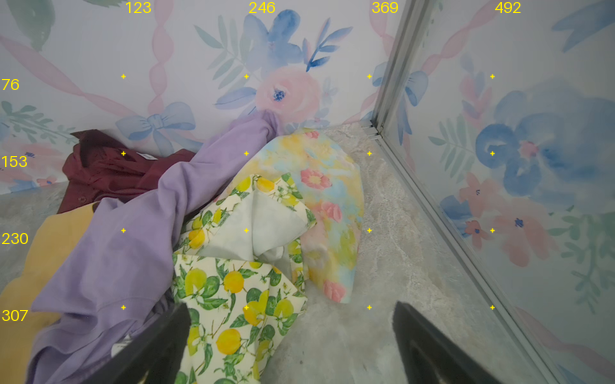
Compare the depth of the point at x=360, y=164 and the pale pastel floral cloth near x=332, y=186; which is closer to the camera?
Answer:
the pale pastel floral cloth near x=332, y=186
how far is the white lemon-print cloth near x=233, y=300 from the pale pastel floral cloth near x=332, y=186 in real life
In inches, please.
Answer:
about 8.1 inches
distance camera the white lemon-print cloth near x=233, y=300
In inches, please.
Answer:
about 9.3 inches
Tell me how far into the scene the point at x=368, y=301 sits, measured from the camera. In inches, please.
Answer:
about 12.0 inches
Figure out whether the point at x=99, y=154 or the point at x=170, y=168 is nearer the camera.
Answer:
the point at x=170, y=168
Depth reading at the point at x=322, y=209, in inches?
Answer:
about 12.5 inches
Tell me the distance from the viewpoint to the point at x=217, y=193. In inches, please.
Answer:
about 14.0 inches
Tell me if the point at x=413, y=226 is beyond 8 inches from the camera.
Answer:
yep
